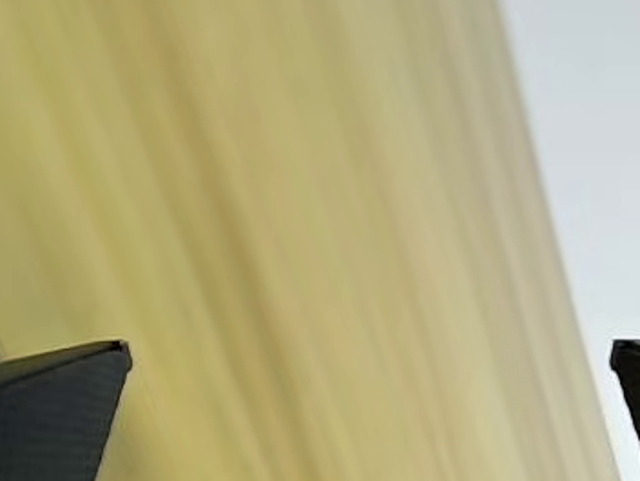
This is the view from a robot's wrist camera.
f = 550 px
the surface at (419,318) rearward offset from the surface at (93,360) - 210 mm
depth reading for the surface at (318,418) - 204 mm
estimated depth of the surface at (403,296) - 288 mm
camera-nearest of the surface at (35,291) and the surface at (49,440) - The surface at (49,440)
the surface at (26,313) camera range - 129 mm
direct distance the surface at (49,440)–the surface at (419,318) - 240 mm
